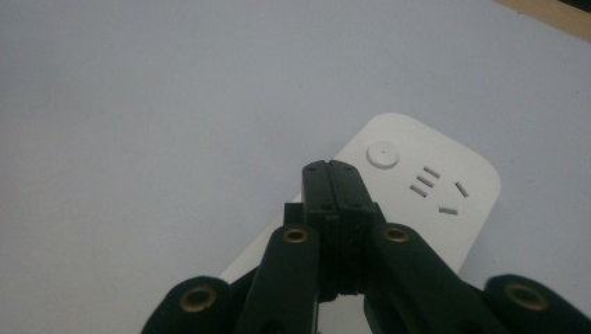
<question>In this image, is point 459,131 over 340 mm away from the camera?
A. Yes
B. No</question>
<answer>B. No</answer>
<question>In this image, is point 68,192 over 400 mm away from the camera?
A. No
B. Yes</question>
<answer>A. No</answer>
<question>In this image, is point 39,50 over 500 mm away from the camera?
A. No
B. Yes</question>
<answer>A. No</answer>
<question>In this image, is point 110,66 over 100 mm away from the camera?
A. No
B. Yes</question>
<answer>B. Yes</answer>
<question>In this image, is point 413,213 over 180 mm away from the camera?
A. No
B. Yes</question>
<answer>A. No</answer>
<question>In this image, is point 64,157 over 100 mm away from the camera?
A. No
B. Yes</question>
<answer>B. Yes</answer>
